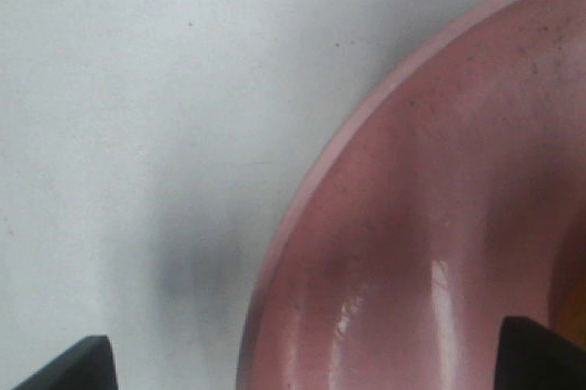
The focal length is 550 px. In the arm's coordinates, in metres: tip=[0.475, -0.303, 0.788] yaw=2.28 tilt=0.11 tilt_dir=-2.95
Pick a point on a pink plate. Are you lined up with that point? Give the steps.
Pink plate: at (408, 310)
Going straight down, the gripper lands at: (290, 315)
Error right in the picture: about 0.031 m
Error up in the picture: about 0.001 m
Picture right, in the arm's axes = (cos(yaw), sin(yaw)) = (cos(2.28), sin(2.28)) = (-0.651, 0.759)
Picture up, in the arm's axes = (-sin(yaw), cos(yaw)) = (-0.759, -0.651)
Move = error right * picture right + error up * picture up = 0.031 * (-0.651, 0.759) + 0.001 * (-0.759, -0.651) = (-0.021, 0.023) m
New position = tip + move = (0.475, -0.303) + (-0.021, 0.023) = (0.454, -0.280) m
Distance to move = sqrt((-0.021)^2 + 0.023^2) = 0.031 m
Lined up (within 0.02 m)? 0.031 >= 0.02, so no
